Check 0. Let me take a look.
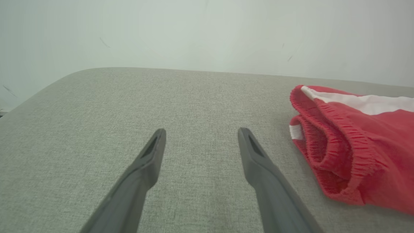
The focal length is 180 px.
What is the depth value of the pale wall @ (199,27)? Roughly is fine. about 53 cm
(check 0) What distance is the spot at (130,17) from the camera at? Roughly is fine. about 52 cm
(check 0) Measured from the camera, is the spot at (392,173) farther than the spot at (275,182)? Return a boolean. true
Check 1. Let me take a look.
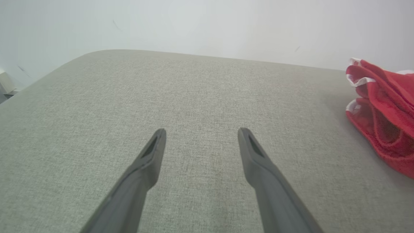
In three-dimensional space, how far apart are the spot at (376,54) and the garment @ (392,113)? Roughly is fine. about 56 cm
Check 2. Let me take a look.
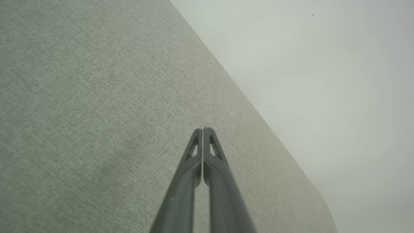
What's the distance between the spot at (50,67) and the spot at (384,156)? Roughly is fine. about 102 cm
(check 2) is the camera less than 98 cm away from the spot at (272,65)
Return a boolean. true
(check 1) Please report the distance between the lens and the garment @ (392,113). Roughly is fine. about 18 cm
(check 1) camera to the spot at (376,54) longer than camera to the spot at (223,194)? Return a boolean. true
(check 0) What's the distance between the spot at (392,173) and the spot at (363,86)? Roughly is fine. about 32 cm
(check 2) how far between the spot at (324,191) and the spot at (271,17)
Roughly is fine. about 81 cm
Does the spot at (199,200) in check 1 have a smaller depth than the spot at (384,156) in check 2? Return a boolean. true
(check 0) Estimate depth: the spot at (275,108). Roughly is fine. about 27 cm
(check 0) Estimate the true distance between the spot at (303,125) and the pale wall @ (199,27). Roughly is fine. about 45 cm
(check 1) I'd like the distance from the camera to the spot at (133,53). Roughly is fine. about 42 cm
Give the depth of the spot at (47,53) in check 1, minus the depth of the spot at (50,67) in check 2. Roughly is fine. 50 cm
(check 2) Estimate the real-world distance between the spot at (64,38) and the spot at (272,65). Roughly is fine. about 58 cm
